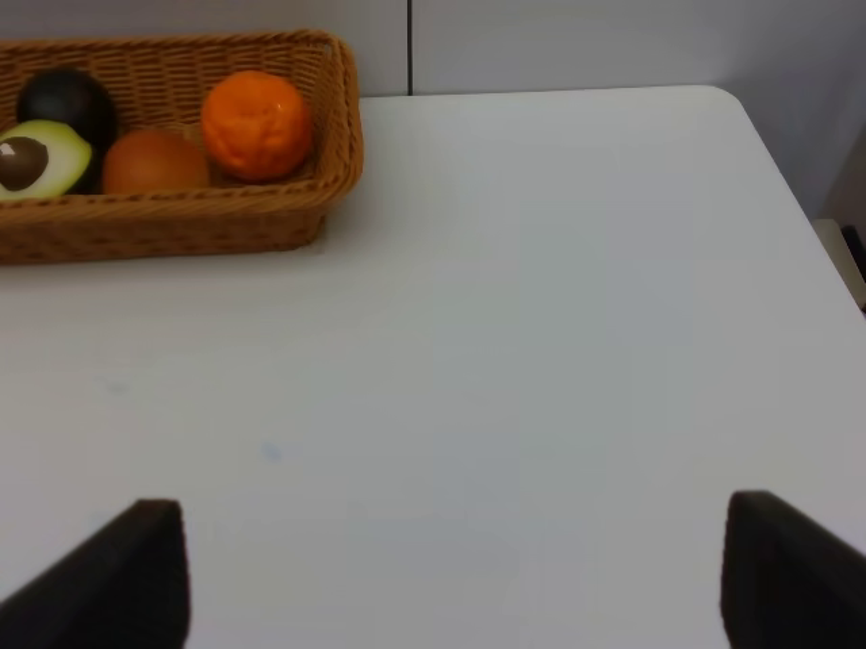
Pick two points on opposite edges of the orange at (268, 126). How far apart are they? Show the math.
Real span ≈ 7.2 cm
Edges: (202, 126), (311, 126)
Span in the image = 311 − 202 = 109 px
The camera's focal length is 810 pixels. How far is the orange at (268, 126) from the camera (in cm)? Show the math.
Depth = focal length × real span ÷ span in the image = 810 × 7.2 ÷ 109 = 53.5 cm
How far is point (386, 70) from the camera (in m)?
0.656
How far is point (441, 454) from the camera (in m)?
0.438
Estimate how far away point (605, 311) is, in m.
0.513
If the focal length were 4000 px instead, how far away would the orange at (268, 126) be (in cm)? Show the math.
Depth = focal length × real span ÷ span in the image = 4000 × 7.2 ÷ 109 = 264.2 cm
